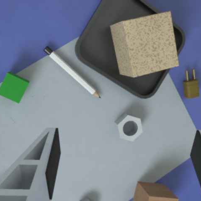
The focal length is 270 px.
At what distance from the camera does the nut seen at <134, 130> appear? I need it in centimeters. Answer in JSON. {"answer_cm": 44.4}
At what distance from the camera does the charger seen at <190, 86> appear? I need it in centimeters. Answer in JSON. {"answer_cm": 44.8}
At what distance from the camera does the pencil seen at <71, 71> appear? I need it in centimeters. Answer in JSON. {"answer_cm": 40.8}
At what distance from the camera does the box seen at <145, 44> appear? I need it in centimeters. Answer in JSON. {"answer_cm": 36.6}
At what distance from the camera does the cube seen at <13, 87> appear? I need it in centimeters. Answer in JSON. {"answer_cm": 37.1}
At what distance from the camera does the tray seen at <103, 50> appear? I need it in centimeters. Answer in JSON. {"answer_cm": 42.0}
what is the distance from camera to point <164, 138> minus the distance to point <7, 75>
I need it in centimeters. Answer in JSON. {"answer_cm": 10.6}
